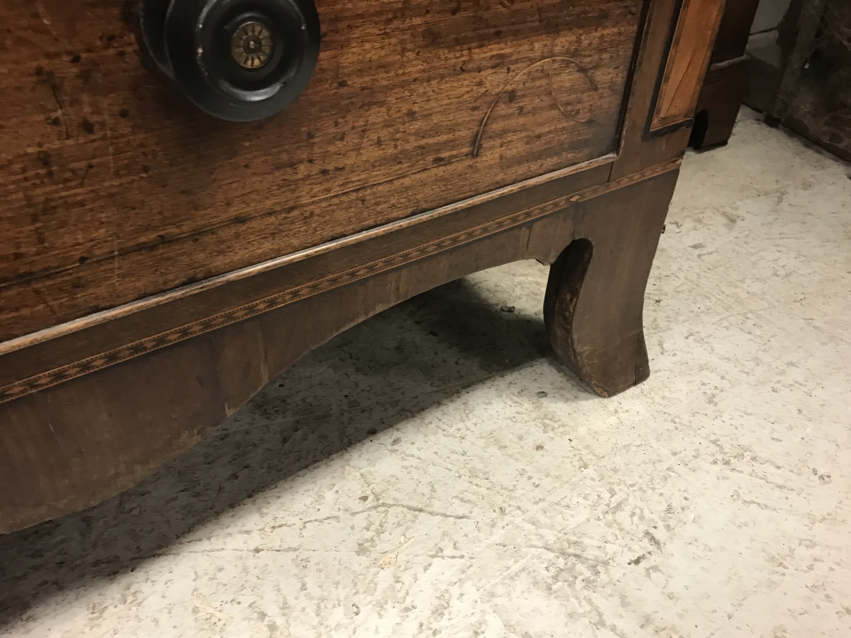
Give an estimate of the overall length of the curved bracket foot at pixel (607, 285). Around 135 mm
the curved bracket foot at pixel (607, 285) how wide Around 63 mm
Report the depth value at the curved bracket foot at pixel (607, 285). Around 634 mm
